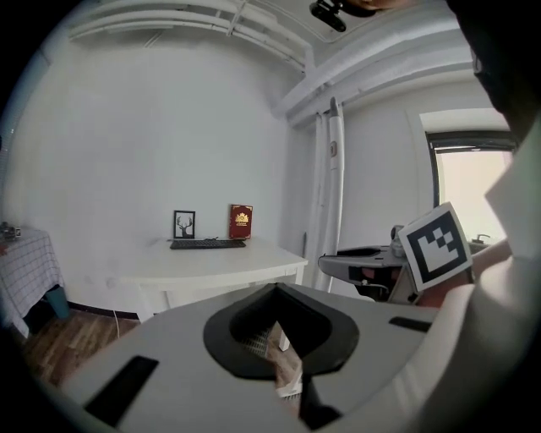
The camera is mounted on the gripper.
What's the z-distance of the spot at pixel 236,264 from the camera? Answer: 0.523 metres
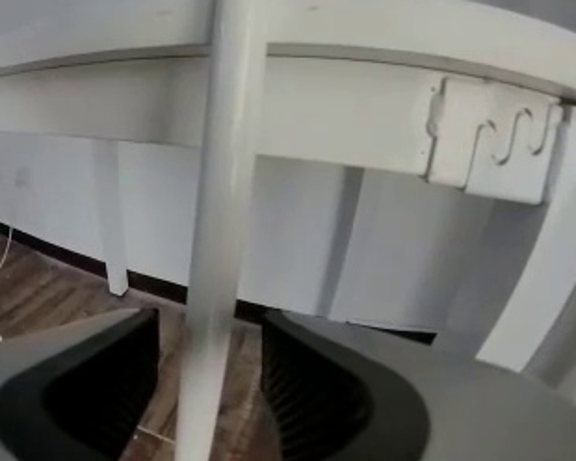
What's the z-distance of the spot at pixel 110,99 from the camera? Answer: 0.121 metres
